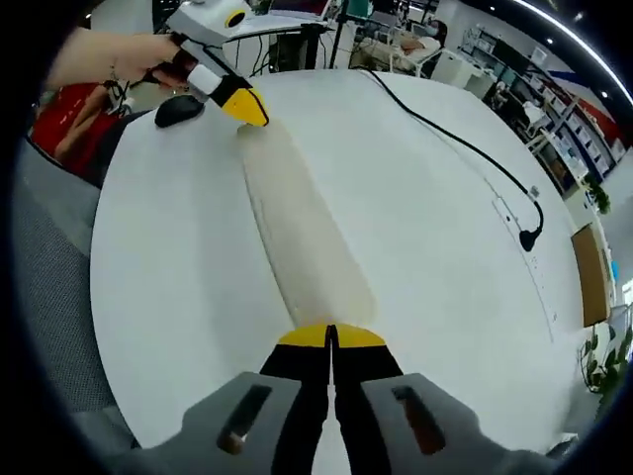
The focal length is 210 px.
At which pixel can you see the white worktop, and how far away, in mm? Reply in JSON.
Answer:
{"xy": [178, 257], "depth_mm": 157}

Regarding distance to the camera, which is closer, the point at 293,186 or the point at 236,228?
the point at 236,228

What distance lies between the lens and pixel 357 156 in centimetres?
24.3

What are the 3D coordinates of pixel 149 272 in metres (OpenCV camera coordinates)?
(-0.171, 0.040, 0.144)

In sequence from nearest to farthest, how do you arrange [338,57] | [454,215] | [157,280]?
[157,280]
[454,215]
[338,57]

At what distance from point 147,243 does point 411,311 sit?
0.265m

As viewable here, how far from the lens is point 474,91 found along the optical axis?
242.4cm

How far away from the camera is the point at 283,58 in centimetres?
173.3

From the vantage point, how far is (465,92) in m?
0.570

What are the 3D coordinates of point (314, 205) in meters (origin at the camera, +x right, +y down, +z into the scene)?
(-0.013, -0.025, 0.197)

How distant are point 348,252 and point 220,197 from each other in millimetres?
139

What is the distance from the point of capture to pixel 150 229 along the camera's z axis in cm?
16.4

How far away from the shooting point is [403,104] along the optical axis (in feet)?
1.092

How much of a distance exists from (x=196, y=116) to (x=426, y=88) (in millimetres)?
576

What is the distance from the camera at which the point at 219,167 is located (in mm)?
210

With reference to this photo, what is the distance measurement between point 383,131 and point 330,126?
80 mm

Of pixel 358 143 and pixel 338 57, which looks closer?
pixel 358 143

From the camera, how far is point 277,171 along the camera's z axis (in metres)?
0.206
